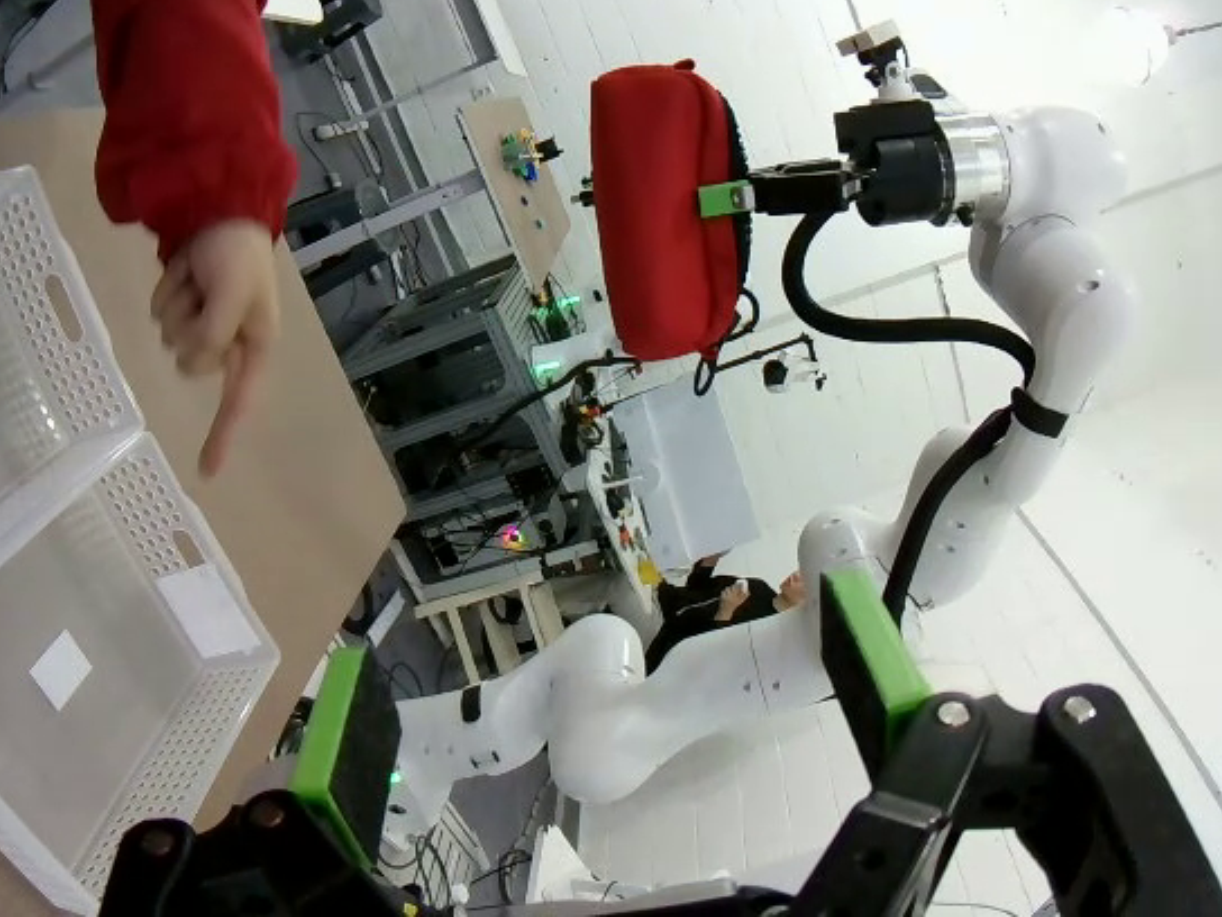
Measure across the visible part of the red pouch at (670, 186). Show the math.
Physical span ≈ 20.6 cm
Opposite edges: (658, 66), (687, 354)
Apparent span = √((687 - 658)² + (354 - 66)²) = 289 px
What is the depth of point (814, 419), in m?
4.23
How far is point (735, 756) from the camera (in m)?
2.97
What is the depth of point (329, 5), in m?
3.02
